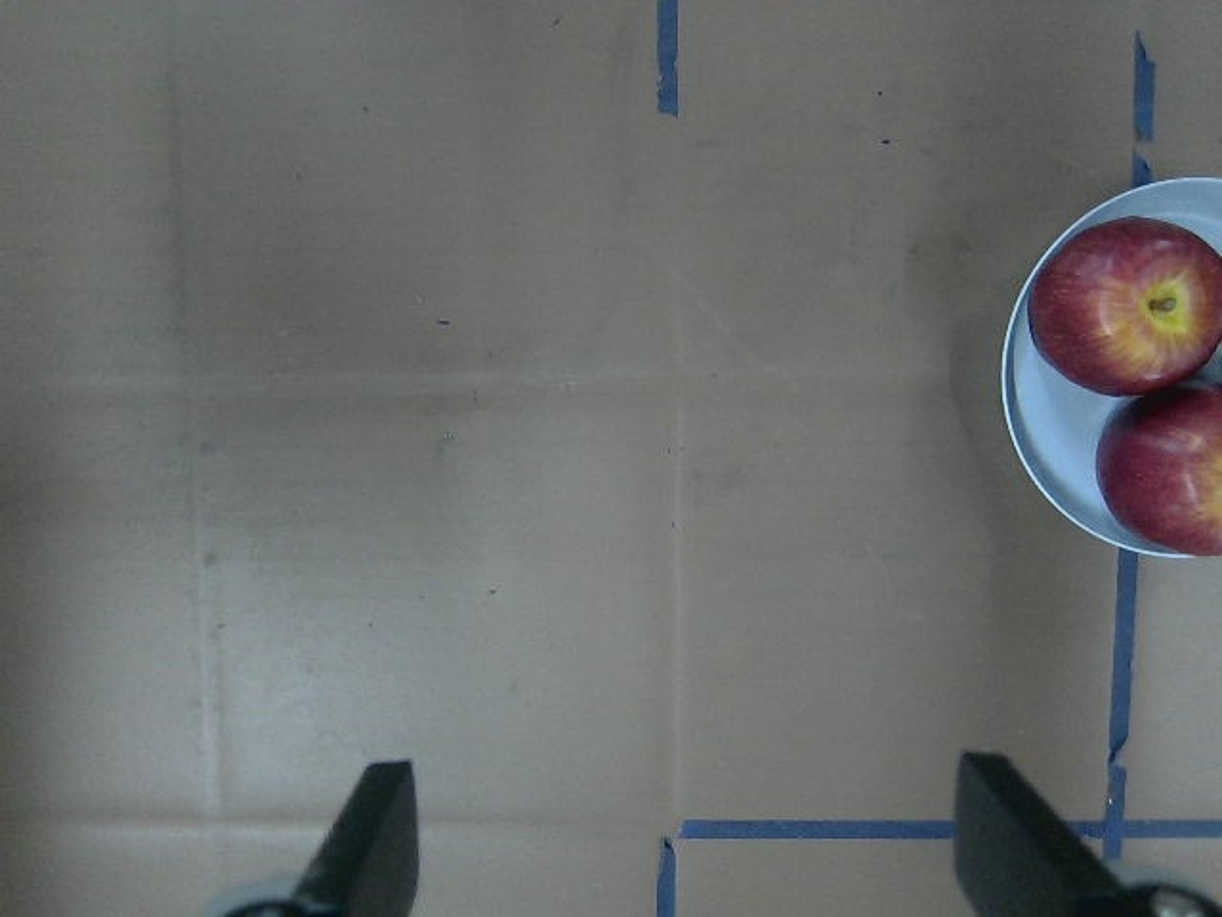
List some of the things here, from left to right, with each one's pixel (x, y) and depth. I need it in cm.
1. white bowl: [1054, 425], 44.1 cm
2. red apple: [1133, 304], 37.6 cm
3. red apple: [1159, 457], 39.3 cm

